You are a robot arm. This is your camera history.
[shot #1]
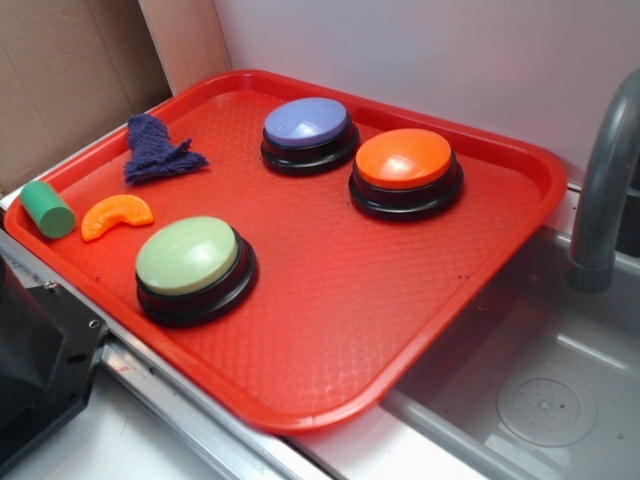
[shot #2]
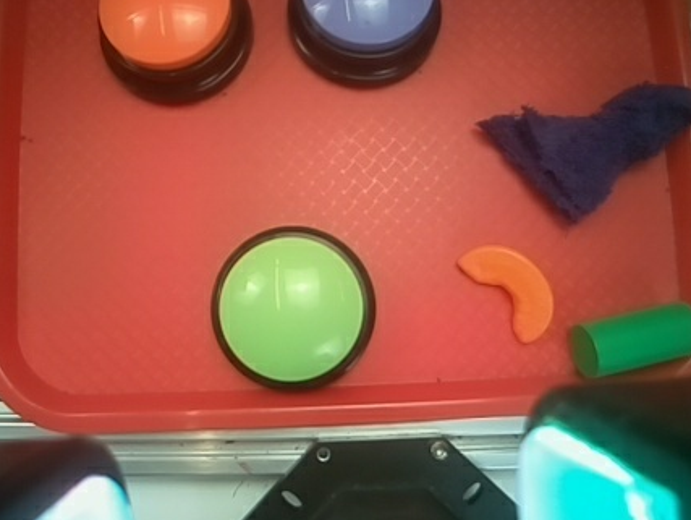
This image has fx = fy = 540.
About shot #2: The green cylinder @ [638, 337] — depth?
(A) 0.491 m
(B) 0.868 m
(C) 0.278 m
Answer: C
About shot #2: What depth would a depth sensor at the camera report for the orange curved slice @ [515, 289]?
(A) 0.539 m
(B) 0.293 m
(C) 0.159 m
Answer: B
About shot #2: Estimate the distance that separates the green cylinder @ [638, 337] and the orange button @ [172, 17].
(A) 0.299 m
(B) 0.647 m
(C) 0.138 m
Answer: A
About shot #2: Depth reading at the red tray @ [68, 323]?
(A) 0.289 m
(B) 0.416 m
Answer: A
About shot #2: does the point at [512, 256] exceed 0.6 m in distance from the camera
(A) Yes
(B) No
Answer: B
